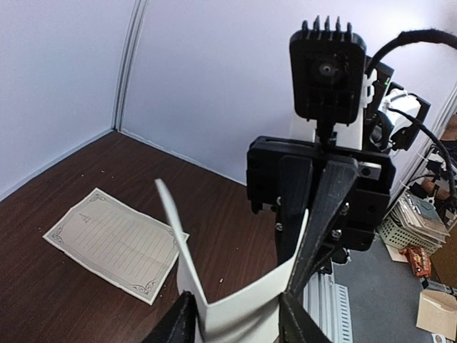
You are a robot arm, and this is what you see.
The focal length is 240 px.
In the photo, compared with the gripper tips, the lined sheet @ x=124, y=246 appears higher.
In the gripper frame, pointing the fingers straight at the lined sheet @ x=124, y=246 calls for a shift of 8.7 in to the left and 8.2 in down.
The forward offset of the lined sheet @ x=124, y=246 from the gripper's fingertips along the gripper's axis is 10.6 in.
